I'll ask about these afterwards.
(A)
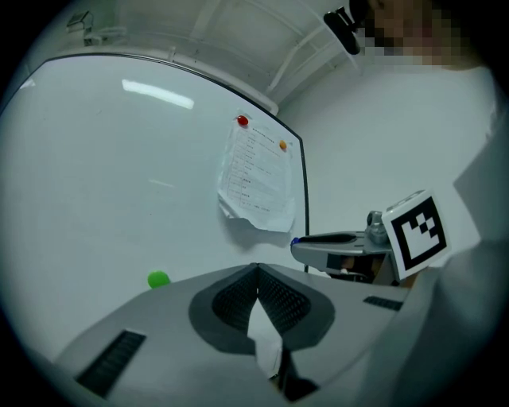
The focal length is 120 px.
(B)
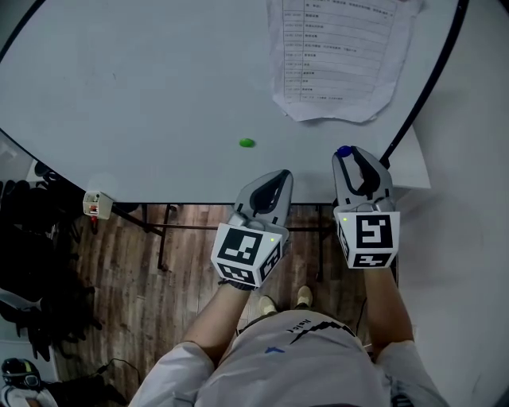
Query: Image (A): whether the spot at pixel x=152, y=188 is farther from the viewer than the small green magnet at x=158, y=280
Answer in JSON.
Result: {"answer": true}
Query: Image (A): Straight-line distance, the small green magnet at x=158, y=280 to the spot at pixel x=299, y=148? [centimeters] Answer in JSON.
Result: {"answer_cm": 53.3}
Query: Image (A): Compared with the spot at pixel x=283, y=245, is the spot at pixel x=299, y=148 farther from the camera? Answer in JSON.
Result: {"answer": true}
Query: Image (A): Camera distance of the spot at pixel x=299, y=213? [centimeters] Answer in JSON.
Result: {"answer_cm": 33.1}
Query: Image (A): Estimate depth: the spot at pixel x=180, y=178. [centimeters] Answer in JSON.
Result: {"answer_cm": 17.0}
